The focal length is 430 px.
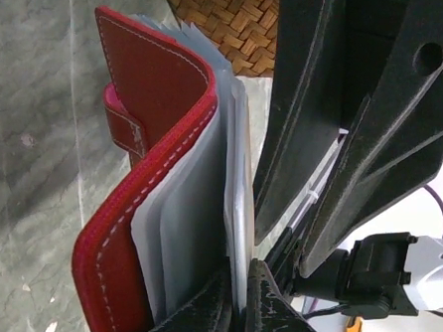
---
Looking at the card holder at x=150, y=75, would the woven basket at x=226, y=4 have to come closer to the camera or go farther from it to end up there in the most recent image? closer
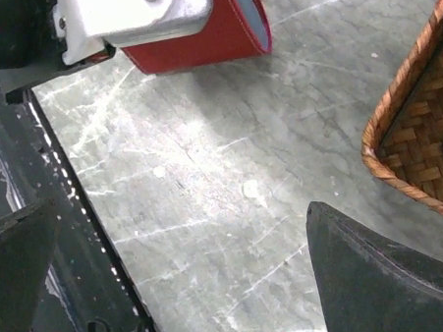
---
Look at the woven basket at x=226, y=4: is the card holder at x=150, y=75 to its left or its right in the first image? left
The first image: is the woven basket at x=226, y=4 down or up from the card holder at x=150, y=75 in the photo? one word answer up
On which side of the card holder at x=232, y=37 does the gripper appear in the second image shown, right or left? left
